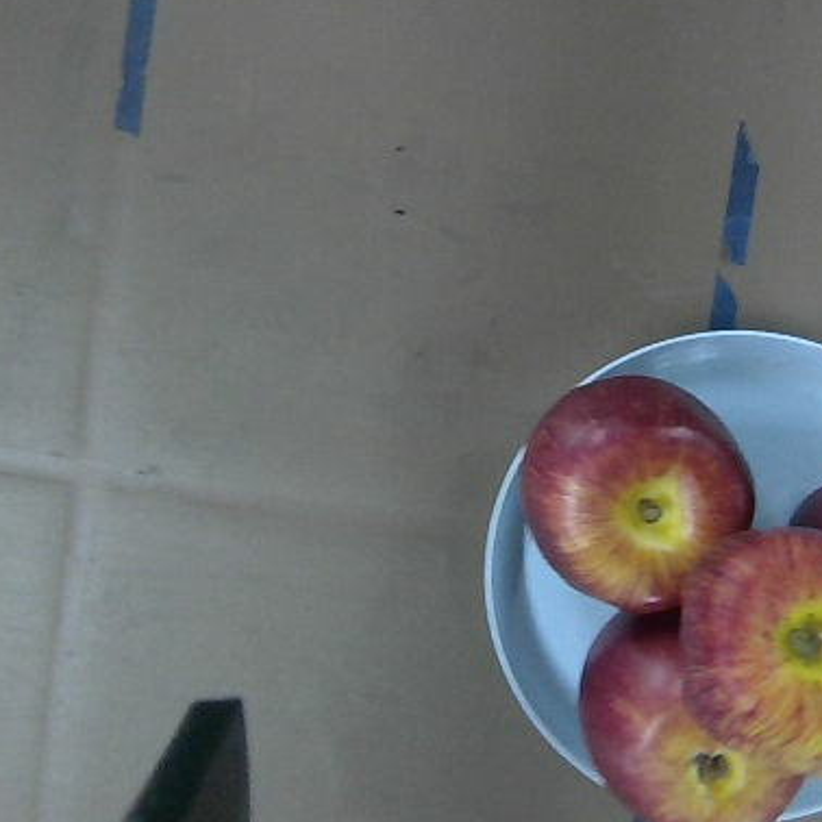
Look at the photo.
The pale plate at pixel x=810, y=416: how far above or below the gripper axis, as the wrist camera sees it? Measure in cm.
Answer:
up 1.3
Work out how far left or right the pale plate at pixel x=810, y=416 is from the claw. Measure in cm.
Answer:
right 11.1
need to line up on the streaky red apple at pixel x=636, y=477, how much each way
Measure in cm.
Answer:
right 3.6, up 0.5
